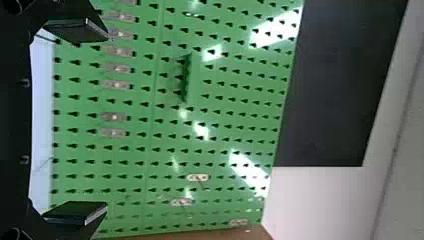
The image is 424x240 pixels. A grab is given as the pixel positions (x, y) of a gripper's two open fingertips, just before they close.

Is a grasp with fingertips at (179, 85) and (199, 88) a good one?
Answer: Yes

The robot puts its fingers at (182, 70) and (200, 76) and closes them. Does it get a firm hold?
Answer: Yes

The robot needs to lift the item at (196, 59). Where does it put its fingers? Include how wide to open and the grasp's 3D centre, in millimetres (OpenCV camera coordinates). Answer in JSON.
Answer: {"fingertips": [[181, 76], [199, 81]], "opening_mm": 59, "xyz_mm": [-71, -137, 683]}

